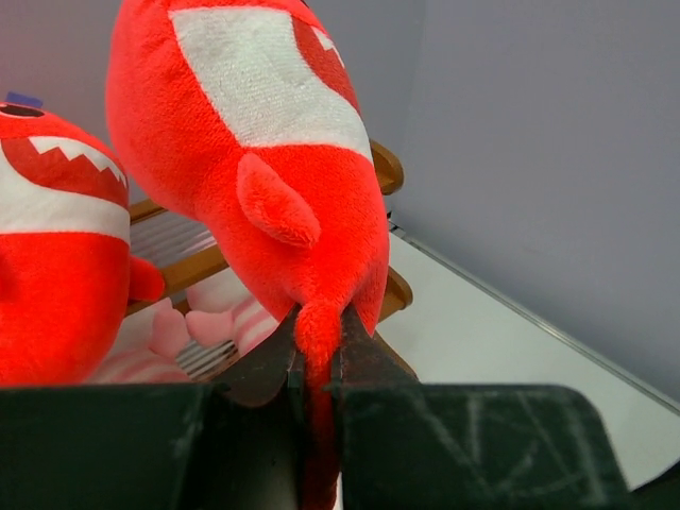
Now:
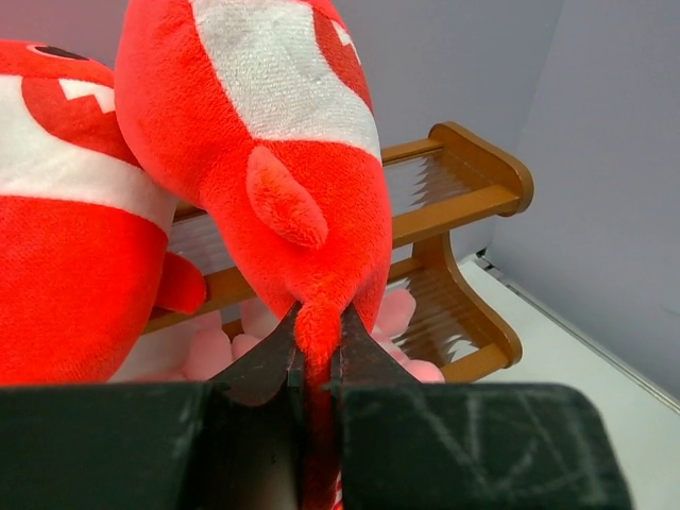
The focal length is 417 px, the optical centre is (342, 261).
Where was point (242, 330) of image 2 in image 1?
[190, 308]
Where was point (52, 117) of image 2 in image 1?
[32, 169]
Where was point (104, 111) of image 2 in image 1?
[69, 158]
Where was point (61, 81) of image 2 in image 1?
[30, 138]
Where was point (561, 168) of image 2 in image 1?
[441, 141]
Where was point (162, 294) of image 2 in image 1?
[131, 290]
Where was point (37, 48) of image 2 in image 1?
[0, 110]
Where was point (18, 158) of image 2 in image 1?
[15, 205]
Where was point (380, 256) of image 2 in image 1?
moved
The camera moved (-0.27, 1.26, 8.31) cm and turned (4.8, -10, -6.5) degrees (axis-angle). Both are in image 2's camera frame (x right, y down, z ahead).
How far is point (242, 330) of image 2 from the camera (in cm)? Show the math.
Match in image 1: (190, 308)
Lens distortion: small
Corrected for the turn = (190, 308) rotated by (-4.8, 10, 6.5) degrees = (261, 328)
Parallax in x = 261 − 242 = 19 px
Pixels from centre = 261 − 342 = -81 px
Depth = (focal length × move right − pixels from centre × move ahead) / parallax = (417 × (-0.27) − (-81) × 8.31) / 19 = (-112.59 − (-673.11)) / 19 = 560.52 / 19 = 29.5 cm
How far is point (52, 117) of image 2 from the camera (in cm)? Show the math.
Match in image 1: (32, 169)
Lens distortion: small
Corrected for the turn = (32, 169) rotated by (-4.8, 10, 6.5) degrees = (145, 186)
Parallax in x = 145 − 52 = 93 px
Pixels from centre = 145 − 342 = -197 px
Depth = (focal length × move right − pixels from centre × move ahead) / parallax = (417 × (-0.27) − (-197) × 8.31) / 93 = (-112.59 − (-1637.07)) / 93 = 1524.48 / 93 = 16.4 cm
